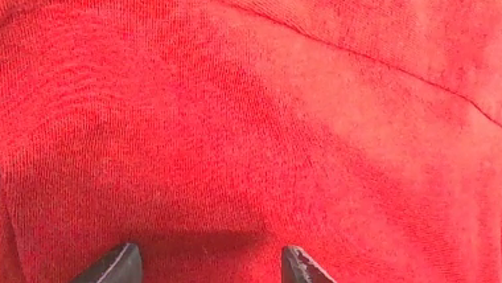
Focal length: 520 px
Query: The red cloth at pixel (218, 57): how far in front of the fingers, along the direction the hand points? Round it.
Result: roughly 3 cm
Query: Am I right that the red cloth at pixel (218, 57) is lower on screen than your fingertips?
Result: no
